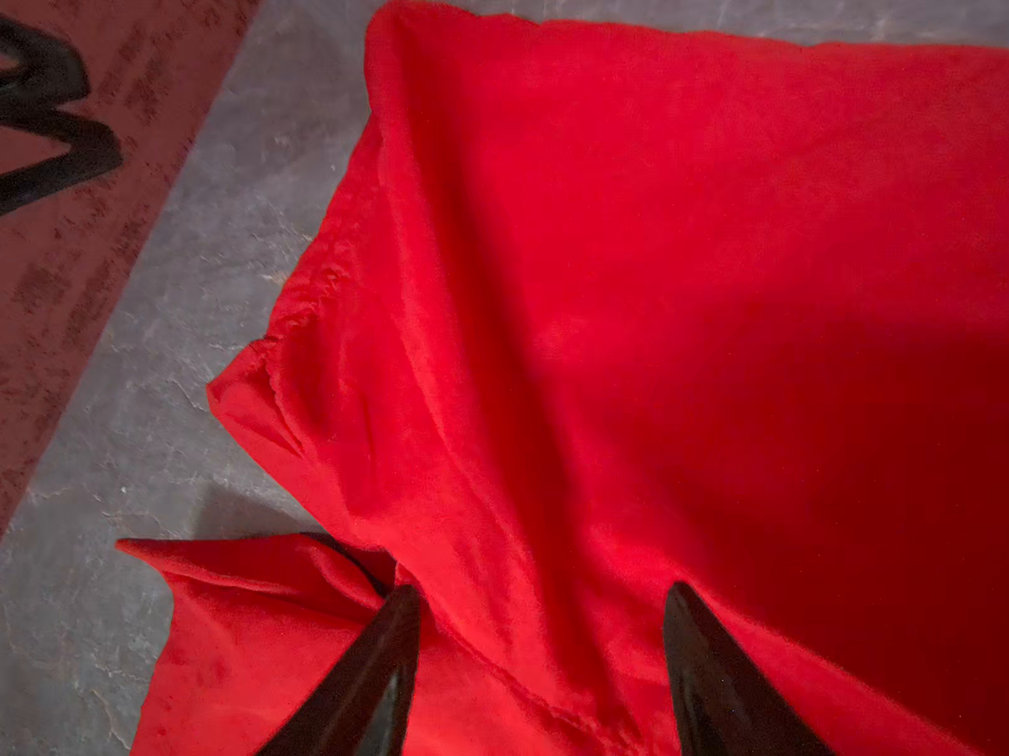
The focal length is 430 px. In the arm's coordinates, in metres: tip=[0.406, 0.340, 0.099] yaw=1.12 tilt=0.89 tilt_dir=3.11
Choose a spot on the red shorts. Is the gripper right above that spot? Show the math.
Red shorts: at (658, 295)
Spot straight below the gripper: (613, 575)
Offset right in the image ≈ 0.024 m
Offset up in the image ≈ 0.098 m
Image right, in the arm's axes = (cos(yaw), sin(yaw)) = (cos(1.12), sin(1.12)) = (0.436, 0.900)
Image up, in the arm's axes = (-sin(yaw), cos(yaw)) = (-0.900, 0.436)
Move = offset right * image right + offset up * image up = 0.024 * (0.436, 0.900) + 0.098 * (-0.900, 0.436) = (-0.078, 0.064) m
Target = tip + move = (0.406, 0.340) + (-0.078, 0.064) = (0.328, 0.404) m
Distance to move = sqrt((-0.078)^2 + 0.064^2) = 0.101 m
Lined up (within 0.02 m)? 0.101 >= 0.02, so no
